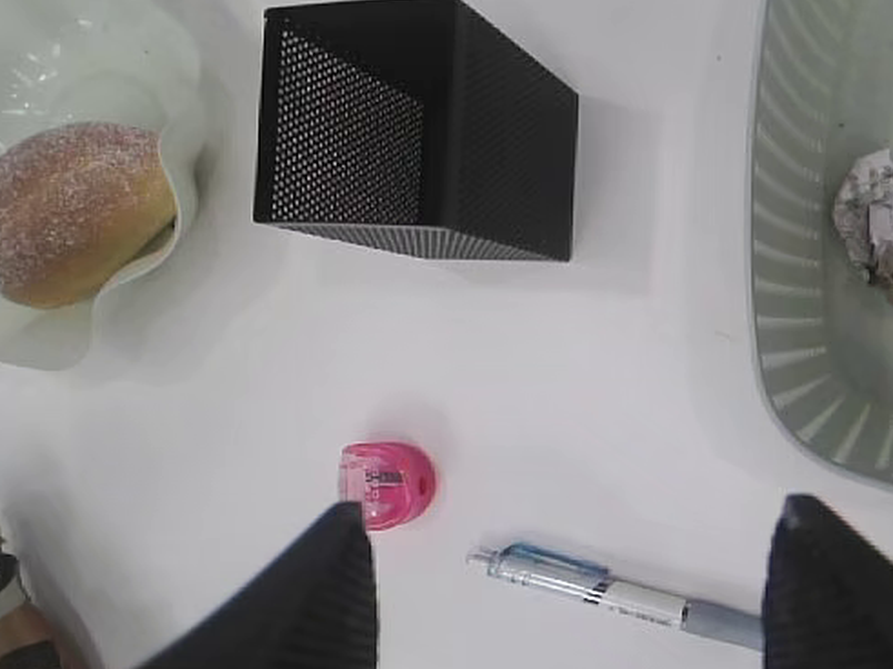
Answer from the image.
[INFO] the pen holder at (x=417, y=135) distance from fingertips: 12in
